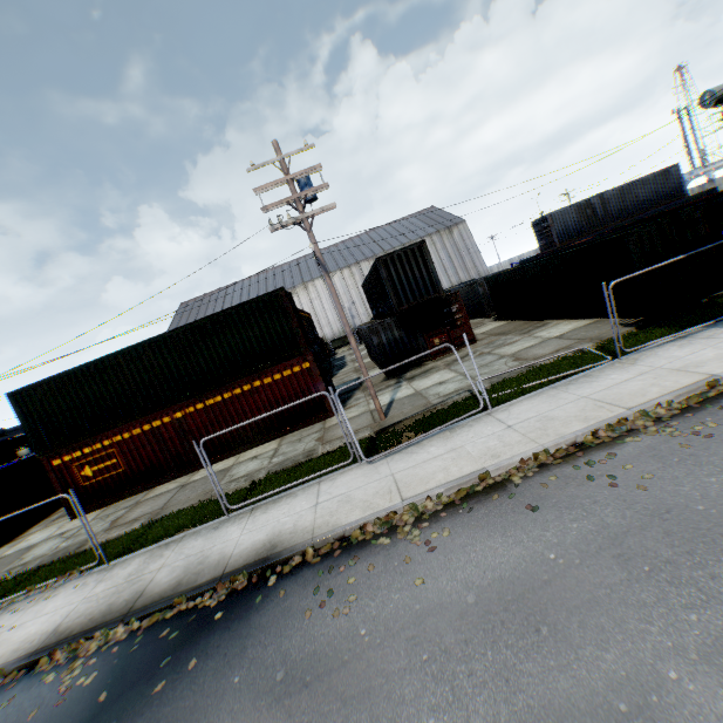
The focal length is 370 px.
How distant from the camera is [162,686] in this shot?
5.35 m

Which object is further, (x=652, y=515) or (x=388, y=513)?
(x=388, y=513)

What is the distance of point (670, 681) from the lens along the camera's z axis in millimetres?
3217

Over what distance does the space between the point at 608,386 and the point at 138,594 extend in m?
11.2

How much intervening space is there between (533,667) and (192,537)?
8.44 metres

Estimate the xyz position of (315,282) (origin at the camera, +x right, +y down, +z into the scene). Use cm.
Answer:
(-680, -1168, 5545)

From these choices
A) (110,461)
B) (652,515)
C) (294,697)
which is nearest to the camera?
(294,697)

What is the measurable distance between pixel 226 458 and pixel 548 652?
48.6 ft

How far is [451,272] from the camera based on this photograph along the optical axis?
181ft

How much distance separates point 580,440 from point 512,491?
1880mm

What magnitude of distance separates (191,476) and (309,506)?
9.40 m

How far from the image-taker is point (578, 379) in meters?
9.95

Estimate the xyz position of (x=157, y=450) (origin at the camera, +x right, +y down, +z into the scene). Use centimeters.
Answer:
(-879, 383, 1618)

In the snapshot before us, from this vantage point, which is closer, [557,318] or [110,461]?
[110,461]

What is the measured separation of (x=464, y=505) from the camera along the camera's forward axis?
6769 millimetres

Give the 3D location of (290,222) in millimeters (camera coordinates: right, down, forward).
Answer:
(-2341, -4564, 12193)

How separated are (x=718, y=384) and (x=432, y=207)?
212ft

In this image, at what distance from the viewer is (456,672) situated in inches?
157

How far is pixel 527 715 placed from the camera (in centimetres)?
337

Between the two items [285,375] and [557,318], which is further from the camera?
[557,318]

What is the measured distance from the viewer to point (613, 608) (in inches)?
157

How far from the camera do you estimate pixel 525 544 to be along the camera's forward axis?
5.33 metres

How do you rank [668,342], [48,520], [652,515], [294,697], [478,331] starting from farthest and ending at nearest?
[478,331] → [48,520] → [668,342] → [652,515] → [294,697]
